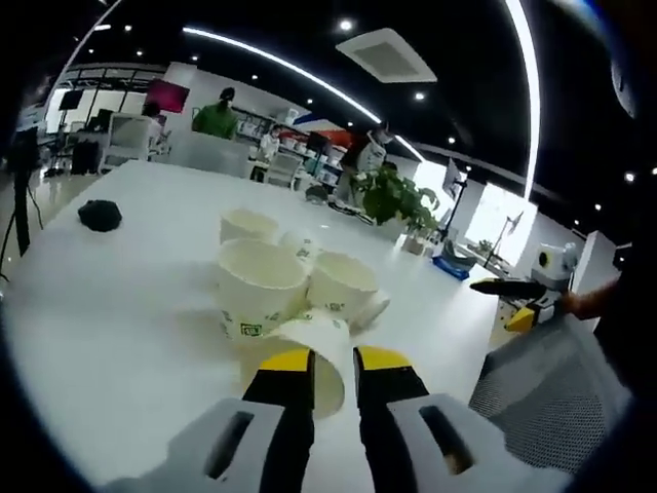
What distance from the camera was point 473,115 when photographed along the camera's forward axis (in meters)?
2.627

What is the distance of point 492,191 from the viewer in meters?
4.334

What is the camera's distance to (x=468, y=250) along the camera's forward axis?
10.571ft

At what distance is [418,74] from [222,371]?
2.874 m

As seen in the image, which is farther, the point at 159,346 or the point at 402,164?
the point at 402,164

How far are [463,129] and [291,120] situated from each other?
3957mm

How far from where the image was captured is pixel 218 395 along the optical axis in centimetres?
11.8

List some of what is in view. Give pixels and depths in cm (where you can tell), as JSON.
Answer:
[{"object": "potted plant", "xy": [395, 195], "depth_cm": 81.8}, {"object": "tipped cup", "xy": [313, 344]}, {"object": "white table", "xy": [123, 339]}]

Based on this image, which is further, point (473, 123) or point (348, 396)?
point (473, 123)

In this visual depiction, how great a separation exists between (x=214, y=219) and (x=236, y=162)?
2.557 ft

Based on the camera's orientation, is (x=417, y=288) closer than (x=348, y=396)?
No

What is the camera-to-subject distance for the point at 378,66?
1962 millimetres

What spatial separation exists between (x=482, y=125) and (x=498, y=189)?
7.253ft

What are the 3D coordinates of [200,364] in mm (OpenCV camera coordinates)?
(-109, 97, 135)

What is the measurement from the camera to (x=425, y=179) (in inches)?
212.45

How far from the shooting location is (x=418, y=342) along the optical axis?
0.283 meters

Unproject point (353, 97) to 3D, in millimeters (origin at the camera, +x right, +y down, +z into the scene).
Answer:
(407, -3026, 3685)

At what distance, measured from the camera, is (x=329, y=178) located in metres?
5.804
